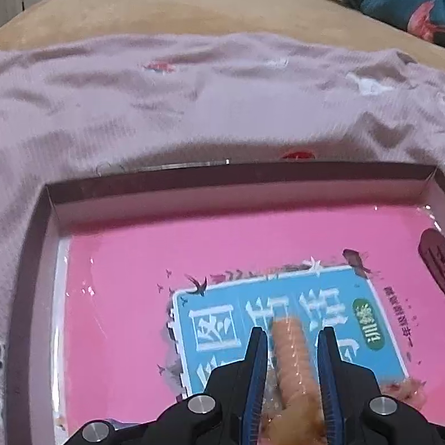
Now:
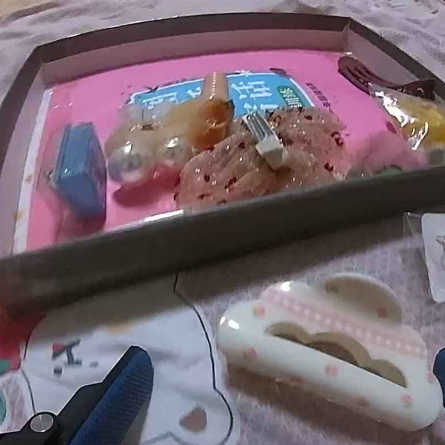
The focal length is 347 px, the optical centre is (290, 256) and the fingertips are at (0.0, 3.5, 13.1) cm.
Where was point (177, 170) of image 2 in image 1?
out of view
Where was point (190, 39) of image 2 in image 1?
[246, 191]
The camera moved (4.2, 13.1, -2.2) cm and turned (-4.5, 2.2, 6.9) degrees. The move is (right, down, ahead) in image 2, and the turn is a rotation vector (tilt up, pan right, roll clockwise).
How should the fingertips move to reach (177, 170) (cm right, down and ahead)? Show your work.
Match in image 1: out of view, so can't triangulate
Depth ≈ 15.7 cm
Right of the camera ≈ -5.4 cm
Down from the camera ≈ -4.1 cm
Offset = (right, down, depth) - fingertips = (-5.4, -4.1, 15.7) - (0.0, 3.5, 13.1) = (-5.4, -7.6, 2.6) cm
Would closing now pinch that exact spot? no
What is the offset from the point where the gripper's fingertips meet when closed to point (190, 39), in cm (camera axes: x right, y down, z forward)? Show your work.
Match in image 1: (246, 191)
Lens distortion: too large to triangulate
Depth ≈ 25.1 cm
Right of the camera ≈ -8.8 cm
Down from the camera ≈ -19.0 cm
Offset = (right, down, depth) - fingertips = (-8.8, -19.0, 25.1) - (0.0, 3.5, 13.1) = (-8.8, -22.5, 12.0) cm
Would closing now pinch that exact spot? no
